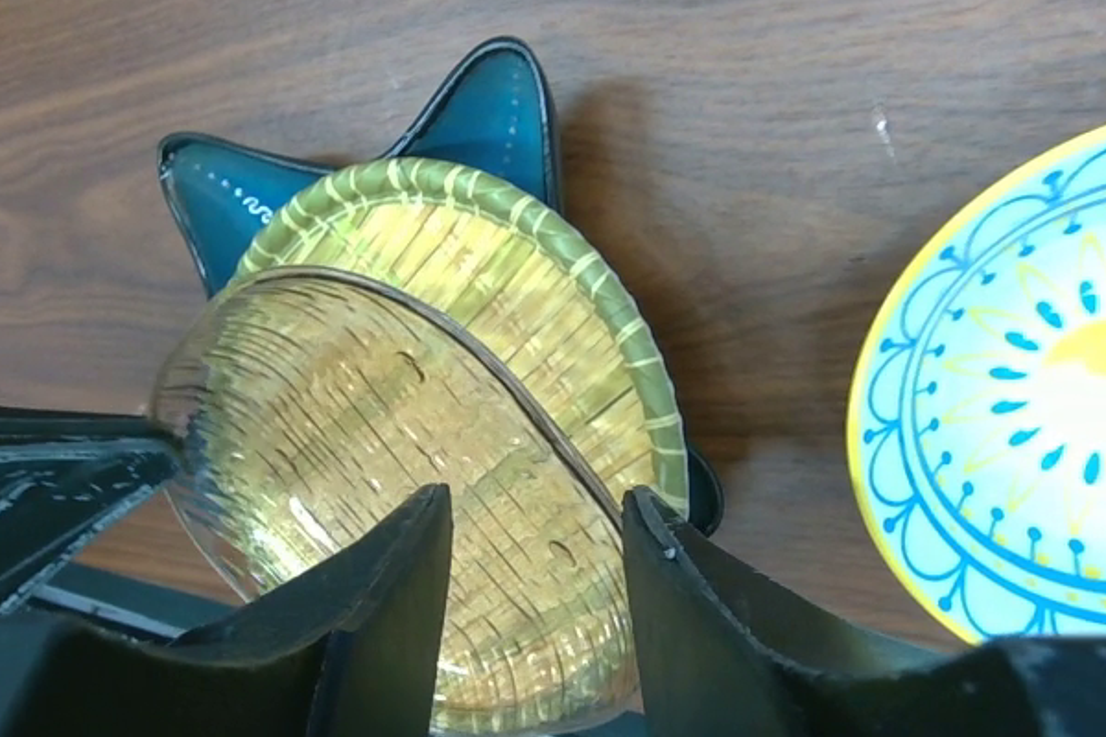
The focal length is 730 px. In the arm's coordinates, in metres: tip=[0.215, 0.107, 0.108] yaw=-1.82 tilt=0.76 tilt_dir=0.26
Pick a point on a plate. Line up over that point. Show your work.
Plate: pixel (981, 398)
Going straight down, the gripper lands at: (612, 439)
Gap right in the image ≈ 0.088 m
Gap up in the image ≈ 0.012 m
Image right, in the arm's axes = (cos(yaw), sin(yaw)) = (cos(-1.82), sin(-1.82)) = (-0.247, -0.969)
Image up, in the arm's axes = (-sin(yaw), cos(yaw)) = (0.969, -0.247)
Move = gap right * image right + gap up * image up = 0.088 * (-0.247, -0.969) + 0.012 * (0.969, -0.247) = (-0.010, -0.088) m
New position = tip + move = (0.215, 0.107) + (-0.010, -0.088) = (0.205, 0.019) m
Length of the move = sqrt((-0.010)^2 + (-0.088)^2) = 0.089 m
Already lined up (within 0.02 m)? 0.089 >= 0.02, so no
